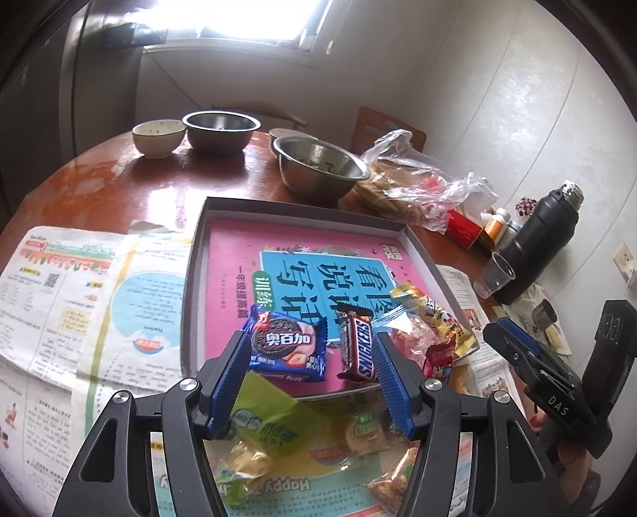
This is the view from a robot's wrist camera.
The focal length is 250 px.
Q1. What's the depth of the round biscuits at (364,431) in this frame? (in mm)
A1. Approximately 153 mm.

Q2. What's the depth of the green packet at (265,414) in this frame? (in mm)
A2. Approximately 131 mm.

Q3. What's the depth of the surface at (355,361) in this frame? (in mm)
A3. Approximately 192 mm.

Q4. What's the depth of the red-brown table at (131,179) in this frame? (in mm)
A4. Approximately 302 mm.

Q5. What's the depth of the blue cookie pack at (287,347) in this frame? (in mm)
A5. Approximately 177 mm.

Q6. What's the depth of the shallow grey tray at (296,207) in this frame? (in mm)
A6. Approximately 305 mm.

